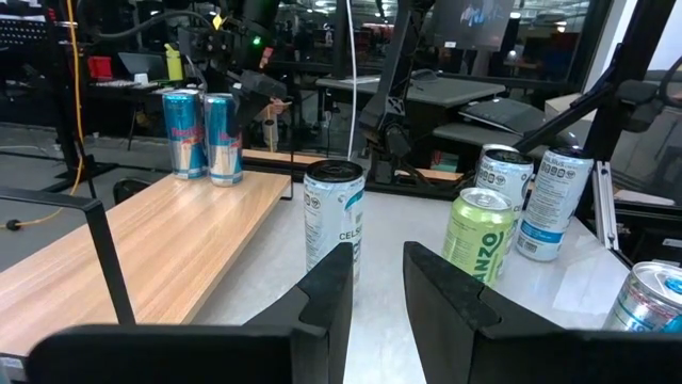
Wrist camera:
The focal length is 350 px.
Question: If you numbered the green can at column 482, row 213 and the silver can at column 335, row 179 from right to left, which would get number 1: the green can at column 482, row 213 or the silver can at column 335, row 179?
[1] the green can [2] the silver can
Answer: 1

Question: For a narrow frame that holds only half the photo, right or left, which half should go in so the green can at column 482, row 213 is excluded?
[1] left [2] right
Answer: 1

